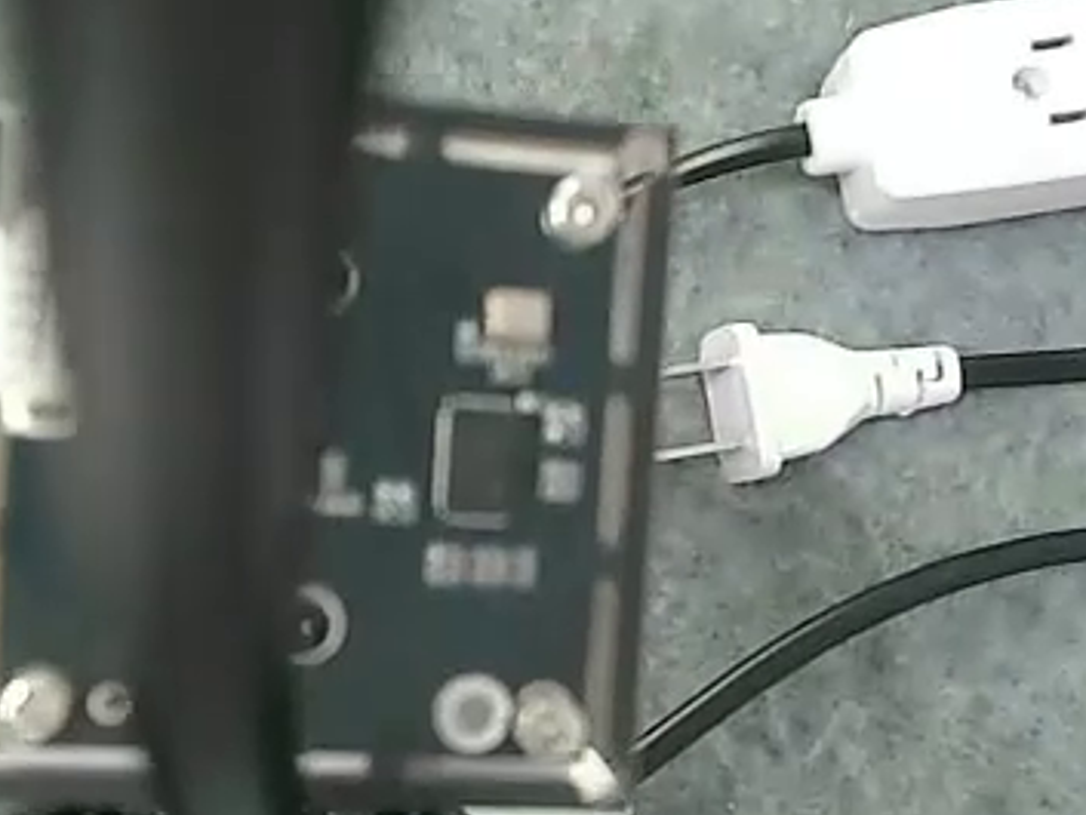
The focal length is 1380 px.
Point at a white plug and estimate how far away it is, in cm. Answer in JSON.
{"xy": [1004, 109], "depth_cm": 20.8}
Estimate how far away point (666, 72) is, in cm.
22.9
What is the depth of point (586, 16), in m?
0.230
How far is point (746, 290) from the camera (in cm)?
22.4
